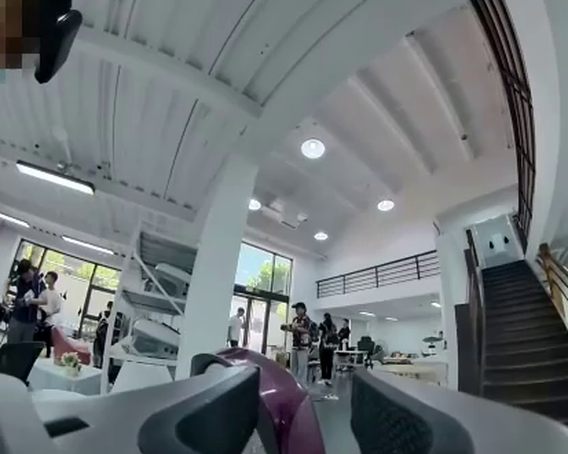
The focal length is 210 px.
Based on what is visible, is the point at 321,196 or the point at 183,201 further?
the point at 321,196

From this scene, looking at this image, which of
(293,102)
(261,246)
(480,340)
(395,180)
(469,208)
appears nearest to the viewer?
(293,102)

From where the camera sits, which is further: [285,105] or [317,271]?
[317,271]

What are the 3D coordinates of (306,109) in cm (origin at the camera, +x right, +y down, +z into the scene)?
(13.6, -81.4, 138.0)

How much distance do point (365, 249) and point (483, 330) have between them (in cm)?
550.9

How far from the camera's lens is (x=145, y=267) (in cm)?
125.2

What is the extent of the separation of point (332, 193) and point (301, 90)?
6262mm

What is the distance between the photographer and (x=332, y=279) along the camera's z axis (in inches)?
314.56

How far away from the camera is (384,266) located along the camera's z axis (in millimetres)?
6511

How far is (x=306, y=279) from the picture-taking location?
796.4 centimetres

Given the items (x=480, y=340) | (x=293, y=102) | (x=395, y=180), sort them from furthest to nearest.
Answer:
(x=395, y=180)
(x=480, y=340)
(x=293, y=102)

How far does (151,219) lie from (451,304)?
4404 mm

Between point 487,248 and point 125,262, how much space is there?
857.4cm

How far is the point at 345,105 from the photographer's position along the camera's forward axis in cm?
503.0

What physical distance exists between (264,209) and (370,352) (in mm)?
5670

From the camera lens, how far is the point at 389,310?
6454 mm

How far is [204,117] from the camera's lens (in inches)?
70.07

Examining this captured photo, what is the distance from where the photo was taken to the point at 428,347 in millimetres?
3648

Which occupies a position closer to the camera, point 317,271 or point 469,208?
point 469,208

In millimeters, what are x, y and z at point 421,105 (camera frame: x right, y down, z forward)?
(3476, -3381, 4594)

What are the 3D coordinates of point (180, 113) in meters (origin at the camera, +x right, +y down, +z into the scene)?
(-0.921, -1.034, 1.736)

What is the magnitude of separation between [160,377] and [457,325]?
10.627ft

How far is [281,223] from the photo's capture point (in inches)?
316.46
